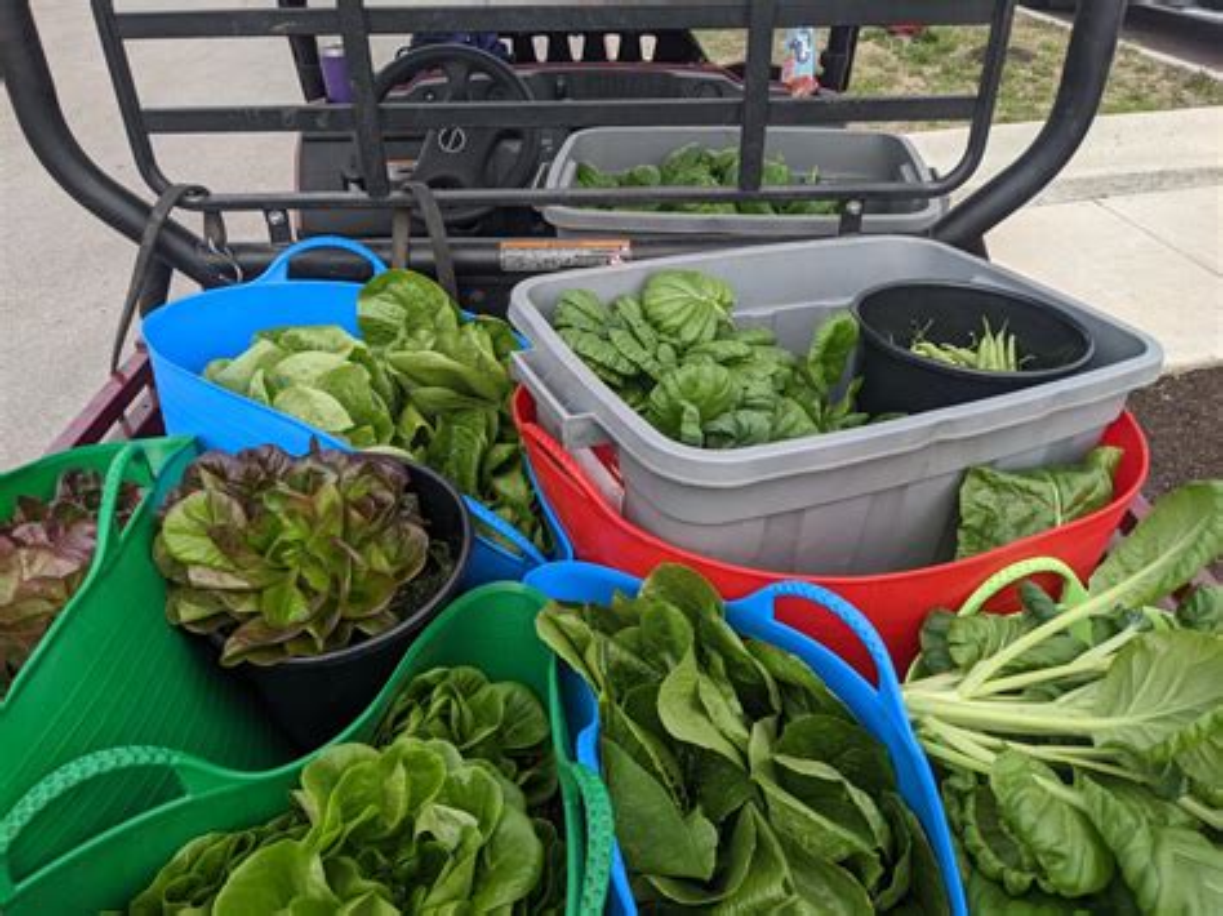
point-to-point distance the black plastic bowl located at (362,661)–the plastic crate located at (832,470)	396 mm
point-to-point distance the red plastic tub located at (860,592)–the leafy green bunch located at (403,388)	510 mm
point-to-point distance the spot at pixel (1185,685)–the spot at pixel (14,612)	883 mm
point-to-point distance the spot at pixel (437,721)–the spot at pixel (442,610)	97 mm
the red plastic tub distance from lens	1079 mm
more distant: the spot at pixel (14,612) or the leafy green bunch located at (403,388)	the leafy green bunch located at (403,388)
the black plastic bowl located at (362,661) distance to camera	1082 mm
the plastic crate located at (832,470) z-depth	1079 mm
